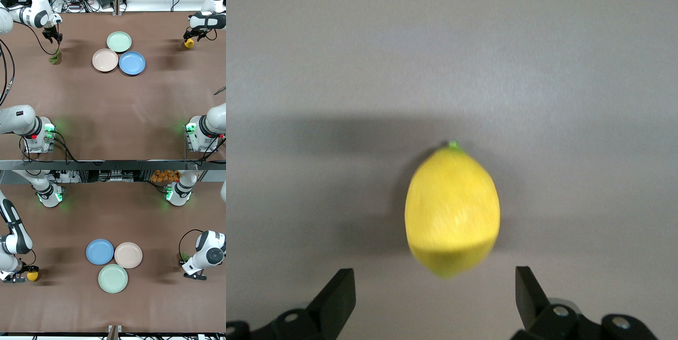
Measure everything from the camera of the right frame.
the lemon near <451, 210> left/right from fingers - Right by 0.9 cm.
the lemon near <451, 210> vertical offset from gripper line, gripper frame - Up by 3.8 cm.
